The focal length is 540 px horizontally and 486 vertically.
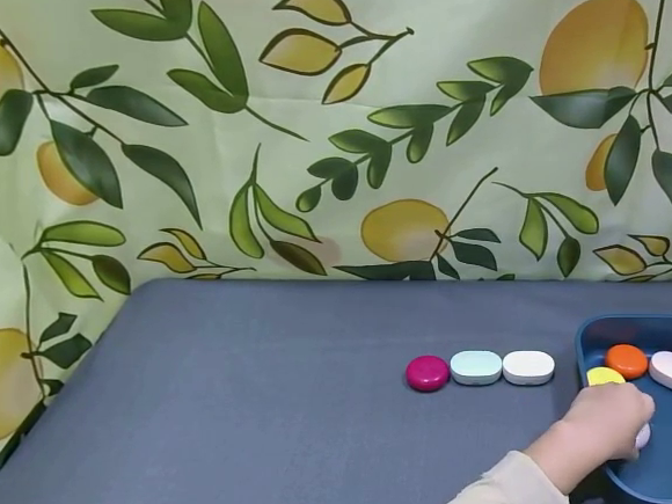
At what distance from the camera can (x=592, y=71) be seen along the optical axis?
48.4cm

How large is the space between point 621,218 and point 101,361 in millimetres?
658

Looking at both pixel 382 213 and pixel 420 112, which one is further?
pixel 382 213

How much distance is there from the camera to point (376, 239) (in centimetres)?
69.7

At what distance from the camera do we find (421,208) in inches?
25.62

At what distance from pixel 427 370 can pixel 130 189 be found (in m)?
0.427

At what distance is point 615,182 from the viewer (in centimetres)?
58.3

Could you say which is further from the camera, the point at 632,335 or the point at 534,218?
the point at 534,218

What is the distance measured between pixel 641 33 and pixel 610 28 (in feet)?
0.117

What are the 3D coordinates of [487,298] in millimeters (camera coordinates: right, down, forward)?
(200, 69, 705)

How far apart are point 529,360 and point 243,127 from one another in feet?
1.385

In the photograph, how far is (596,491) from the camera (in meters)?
0.402

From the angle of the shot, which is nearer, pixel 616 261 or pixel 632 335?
pixel 632 335

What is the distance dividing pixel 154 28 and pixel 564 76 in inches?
15.52

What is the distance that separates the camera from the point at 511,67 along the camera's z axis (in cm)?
49.4

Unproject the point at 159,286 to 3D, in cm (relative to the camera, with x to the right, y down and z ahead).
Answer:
(-23.0, 5.5, 82.6)

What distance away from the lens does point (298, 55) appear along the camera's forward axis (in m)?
0.562

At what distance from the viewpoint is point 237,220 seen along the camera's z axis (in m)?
0.716

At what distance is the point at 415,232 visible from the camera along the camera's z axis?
68.3 cm

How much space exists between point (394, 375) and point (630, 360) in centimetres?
27.9

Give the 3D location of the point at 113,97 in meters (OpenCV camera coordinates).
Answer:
(-0.222, -0.178, 0.671)
